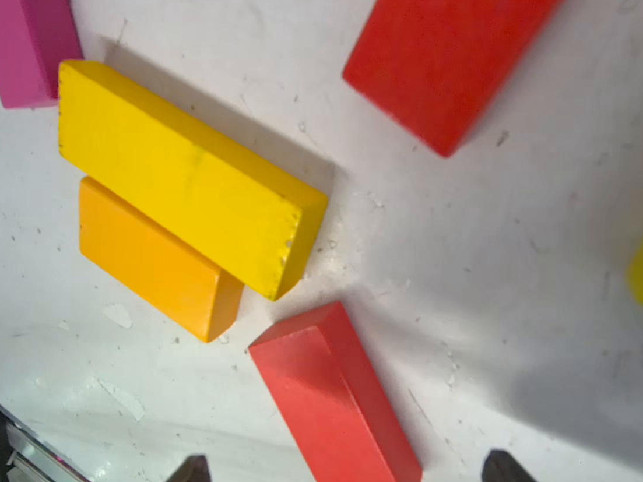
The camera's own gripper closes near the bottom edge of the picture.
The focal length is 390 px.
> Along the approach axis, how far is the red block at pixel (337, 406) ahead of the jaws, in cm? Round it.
2 centimeters.
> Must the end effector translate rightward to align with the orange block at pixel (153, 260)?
No.
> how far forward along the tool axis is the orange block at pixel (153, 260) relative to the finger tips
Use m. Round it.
0.05 meters.
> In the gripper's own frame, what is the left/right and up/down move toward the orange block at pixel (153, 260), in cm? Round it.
Left 6 centimeters / up 3 centimeters.
